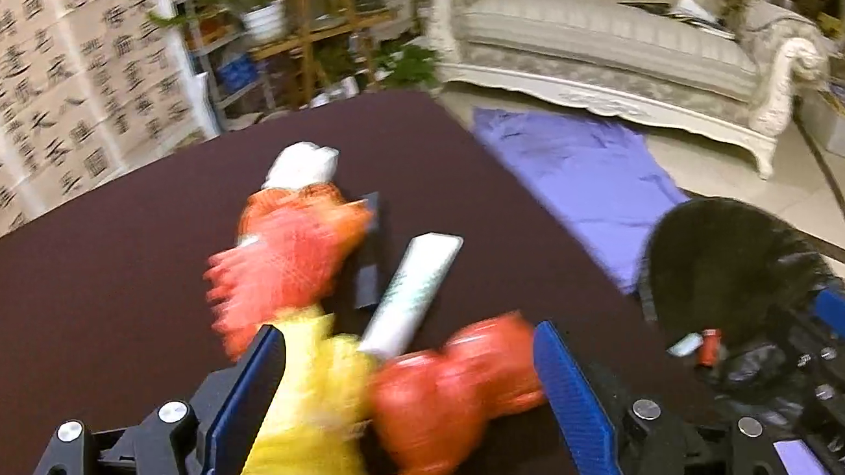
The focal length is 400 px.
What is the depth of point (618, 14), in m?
1.221
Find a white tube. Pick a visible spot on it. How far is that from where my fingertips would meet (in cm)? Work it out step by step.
Where the fingertips would meet: at (408, 333), depth ≈ 13.1 cm
White tube: at (429, 255), depth ≈ 22.7 cm
Forward = object depth - fingertip depth = 22.7 - 13.1 = 9.6 cm
Right of the fingertips ≈ 1.2 cm
Down from the fingertips ≈ -2.0 cm
Distance = sqrt(forward^2 + right^2 + down^2) = sqrt(9.6^2 + 1.2^2 + (-2.0)^2) = 9.9 cm
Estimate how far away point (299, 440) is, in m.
0.120
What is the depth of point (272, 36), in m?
1.198
